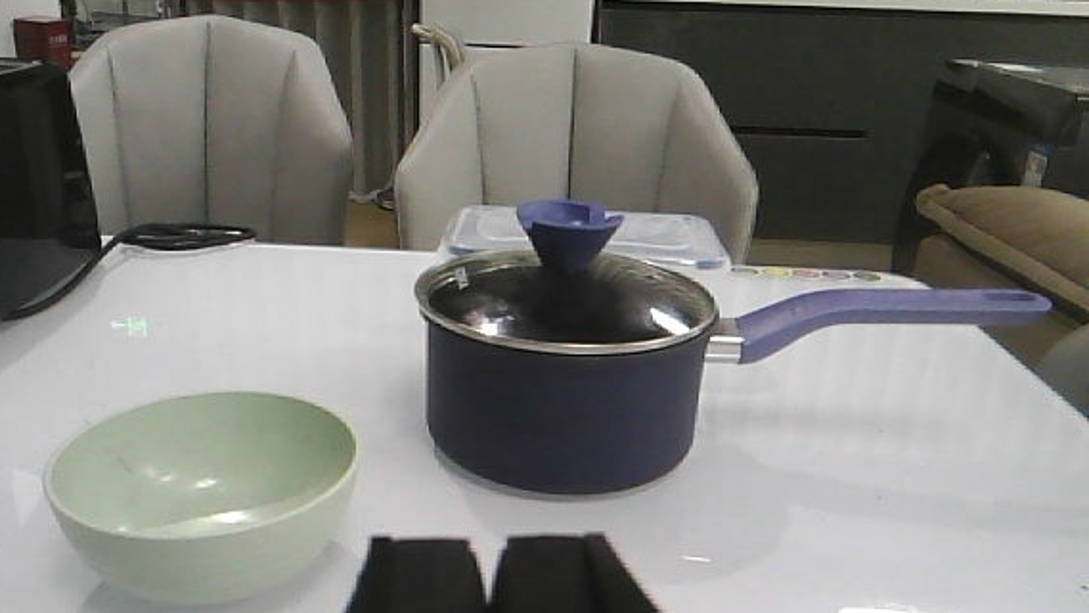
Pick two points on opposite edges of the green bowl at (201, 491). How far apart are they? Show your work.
Actual size ≈ 12.3 cm
Edge pixels: (46, 498), (349, 498)
Size in pixels = 349 - 46 = 303 px
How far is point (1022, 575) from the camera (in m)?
0.459
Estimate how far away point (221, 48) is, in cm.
154.8
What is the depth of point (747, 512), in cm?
50.3
